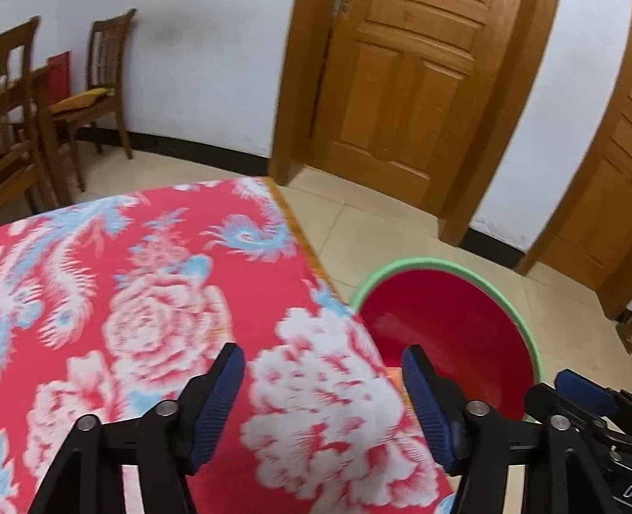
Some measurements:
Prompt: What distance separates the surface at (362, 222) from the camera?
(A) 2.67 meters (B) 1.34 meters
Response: B

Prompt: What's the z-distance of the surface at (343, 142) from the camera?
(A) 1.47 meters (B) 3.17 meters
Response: A

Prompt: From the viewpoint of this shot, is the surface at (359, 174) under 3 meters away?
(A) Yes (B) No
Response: A

